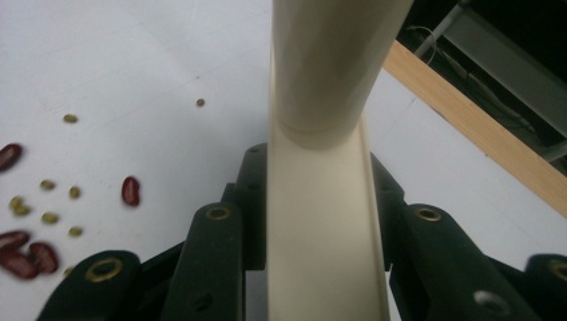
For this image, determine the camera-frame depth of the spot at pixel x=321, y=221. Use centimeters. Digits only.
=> 7.6
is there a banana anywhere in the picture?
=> no, there's no banana in view.
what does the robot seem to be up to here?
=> it looks like it's picking up or sorting the scattered beans.
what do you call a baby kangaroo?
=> a joey
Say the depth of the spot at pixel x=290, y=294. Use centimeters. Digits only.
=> 6.7
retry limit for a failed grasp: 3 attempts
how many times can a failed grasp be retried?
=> 3 attempts
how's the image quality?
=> a bit dim and slightly blurry
